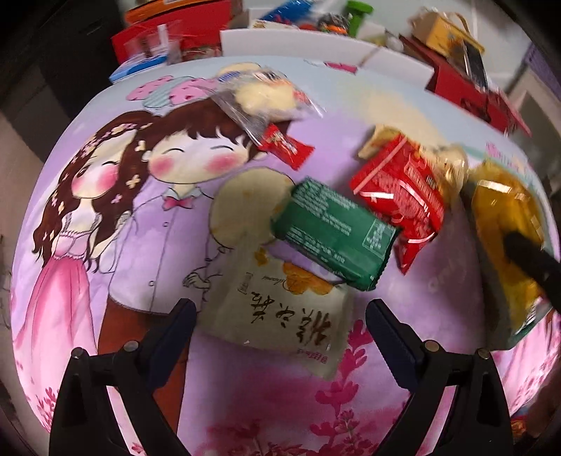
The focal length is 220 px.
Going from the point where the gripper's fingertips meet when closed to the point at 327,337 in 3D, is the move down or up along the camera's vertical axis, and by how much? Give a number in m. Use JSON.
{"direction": "down", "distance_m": 0.022}

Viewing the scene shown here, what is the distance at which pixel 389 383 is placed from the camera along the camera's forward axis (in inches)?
4.62

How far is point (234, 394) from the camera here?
0.111 meters

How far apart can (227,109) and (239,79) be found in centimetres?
3.0

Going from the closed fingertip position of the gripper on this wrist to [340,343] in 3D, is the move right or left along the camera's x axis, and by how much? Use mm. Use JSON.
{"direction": "right", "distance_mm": 38}

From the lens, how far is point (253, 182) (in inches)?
6.22

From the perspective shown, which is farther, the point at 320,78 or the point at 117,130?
the point at 320,78

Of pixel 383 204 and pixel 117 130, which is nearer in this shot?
pixel 383 204

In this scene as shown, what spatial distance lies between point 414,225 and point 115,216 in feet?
0.779

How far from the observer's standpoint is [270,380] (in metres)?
0.116

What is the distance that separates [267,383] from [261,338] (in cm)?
3.5

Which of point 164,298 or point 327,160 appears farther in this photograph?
point 327,160

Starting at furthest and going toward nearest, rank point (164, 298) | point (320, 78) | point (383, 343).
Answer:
point (320, 78), point (164, 298), point (383, 343)

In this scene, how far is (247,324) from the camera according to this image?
0.115 metres

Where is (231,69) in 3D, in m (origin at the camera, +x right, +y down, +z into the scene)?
(-0.066, -0.236, 0.222)

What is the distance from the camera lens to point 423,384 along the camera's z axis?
0.154 ft

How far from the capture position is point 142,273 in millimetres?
134

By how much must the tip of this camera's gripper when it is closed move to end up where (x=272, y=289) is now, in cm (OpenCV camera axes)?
(-0.4, -0.7, -0.9)

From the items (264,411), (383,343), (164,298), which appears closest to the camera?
(383,343)

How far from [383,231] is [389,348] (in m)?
0.072

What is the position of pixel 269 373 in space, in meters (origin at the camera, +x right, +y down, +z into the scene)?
(-0.006, 0.083, 0.118)

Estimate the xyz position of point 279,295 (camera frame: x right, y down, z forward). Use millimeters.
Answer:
(0, 31, 120)

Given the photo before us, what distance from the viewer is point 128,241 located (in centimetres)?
14.0

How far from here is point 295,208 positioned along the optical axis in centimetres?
13.0

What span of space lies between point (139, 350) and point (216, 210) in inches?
4.27

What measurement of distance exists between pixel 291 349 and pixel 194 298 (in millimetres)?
70

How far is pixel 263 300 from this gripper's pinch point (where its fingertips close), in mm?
15
